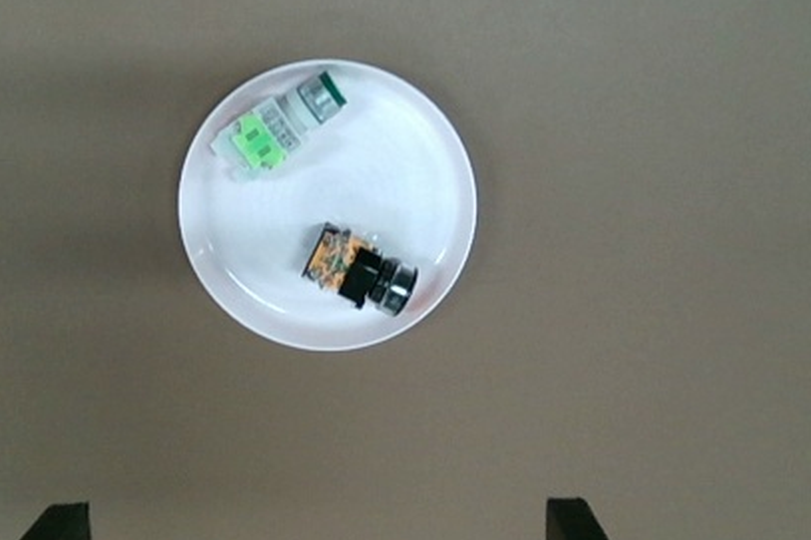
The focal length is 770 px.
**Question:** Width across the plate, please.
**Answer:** 7.3 inches

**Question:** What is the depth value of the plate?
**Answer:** 19.2 inches

